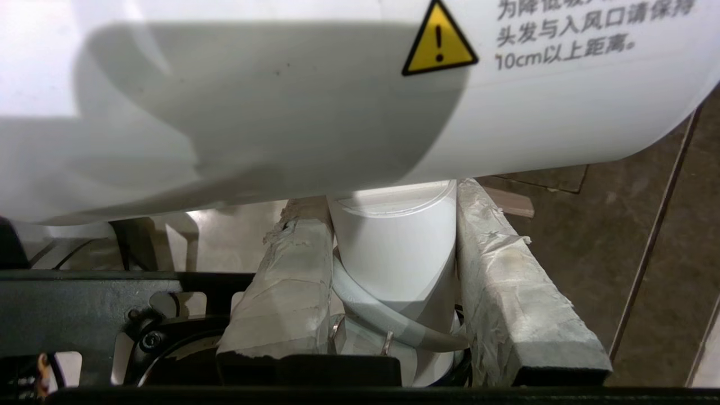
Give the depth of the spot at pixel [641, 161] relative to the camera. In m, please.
0.337 meters
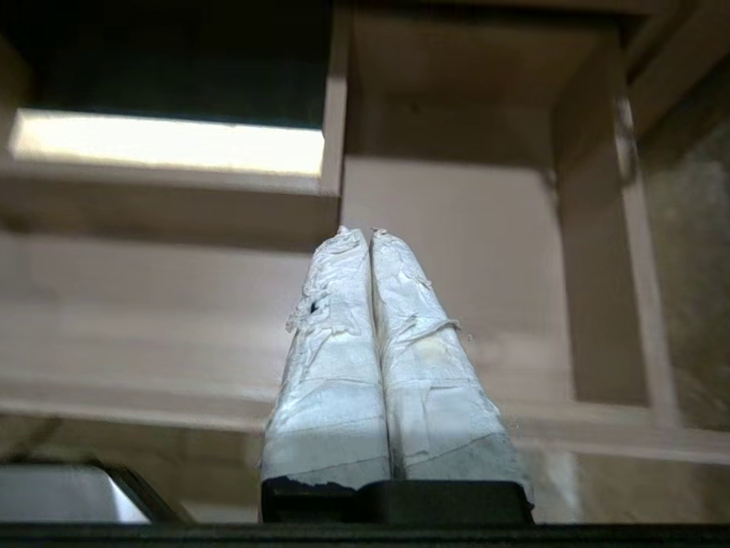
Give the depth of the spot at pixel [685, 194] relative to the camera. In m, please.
0.534 meters
